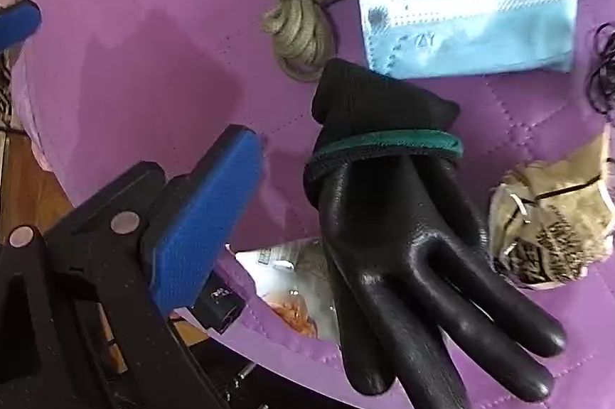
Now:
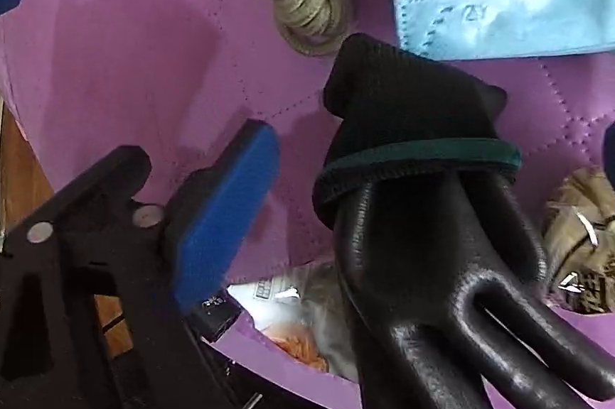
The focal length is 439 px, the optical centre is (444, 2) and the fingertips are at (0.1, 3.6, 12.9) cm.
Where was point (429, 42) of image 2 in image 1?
[391, 64]
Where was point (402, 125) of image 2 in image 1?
[368, 122]
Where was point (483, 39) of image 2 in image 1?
[432, 61]
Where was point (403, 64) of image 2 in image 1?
[370, 80]
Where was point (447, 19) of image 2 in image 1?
[403, 46]
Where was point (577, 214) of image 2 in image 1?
[508, 191]
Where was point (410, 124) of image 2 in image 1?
[374, 122]
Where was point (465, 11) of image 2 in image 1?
[417, 39]
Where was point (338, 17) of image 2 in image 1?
[322, 48]
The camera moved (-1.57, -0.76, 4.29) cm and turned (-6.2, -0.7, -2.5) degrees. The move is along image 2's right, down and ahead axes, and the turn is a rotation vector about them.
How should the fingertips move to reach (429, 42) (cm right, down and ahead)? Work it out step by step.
Same point in image 1: (391, 64)
Lens distortion: small
Without the rotation = (391, 64) rotated by (6.2, 0.7, 2.5) degrees = (395, 14)
Shift in x = 395 - 429 = -34 px
Pixels from centre = 395 - 444 = -49 px
Depth = (focal length × move right - pixels from centre × move ahead) / shift = (439 × (-1.57) - (-49) × 4.29) / (-34) = (-689.23 - (-210.21)) / (-34) = -479.02 / (-34) = 14.1 cm
Right of the camera = (x - centre x) × depth / focal length = (429 - 444) × 14.1 / 439 = -0.5 cm
Down from the camera = (y - centre y) × depth / focal length = (42 - 2) × 14.1 / 439 = 1.3 cm
Offset = (right, down, depth) - fingertips = (-0.5, 1.3, 14.1) - (0.1, 3.6, 12.9) = (-0.6, -2.3, 1.2) cm
Would the fingertips close on that exact spot? no
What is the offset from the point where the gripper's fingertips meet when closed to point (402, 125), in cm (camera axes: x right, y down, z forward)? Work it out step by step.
Same point in image 1: (368, 122)
Lens distortion: small
Without the rotation = (368, 122) rotated by (6.2, 0.7, 2.5) degrees = (371, 69)
Shift in y = 69 - 125 = -56 px
Pixels from centre = 69 - 2 = 67 px
Depth = (focal length × move down - pixels from centre × move ahead) / shift = (439 × (-0.76) - 67 × 4.29) / (-56) = (-333.64 - 287.43) / (-56) = -621.07 / (-56) = 11.1 cm
Right of the camera = (x - centre x) × depth / focal length = (402 - 444) × 11.1 / 439 = -1.1 cm
Down from the camera = (y - centre y) × depth / focal length = (125 - 2) × 11.1 / 439 = 3.1 cm
Offset = (right, down, depth) - fingertips = (-1.1, 3.1, 11.1) - (0.1, 3.6, 12.9) = (-1.2, -0.5, -1.8) cm
Would the fingertips close on that exact spot? yes
